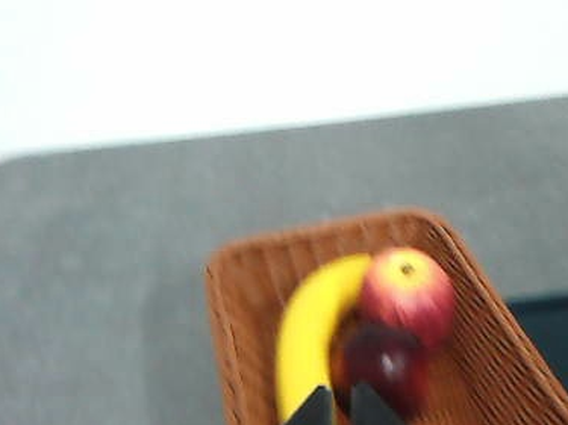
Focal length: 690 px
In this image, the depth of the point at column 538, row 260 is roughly 58.9cm.
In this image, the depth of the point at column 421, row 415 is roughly 44.7cm.
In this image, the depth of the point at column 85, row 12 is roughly 73.4cm.
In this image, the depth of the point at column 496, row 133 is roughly 78.1cm.
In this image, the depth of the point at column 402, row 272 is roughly 47.0cm.
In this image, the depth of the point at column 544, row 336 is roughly 51.2cm.
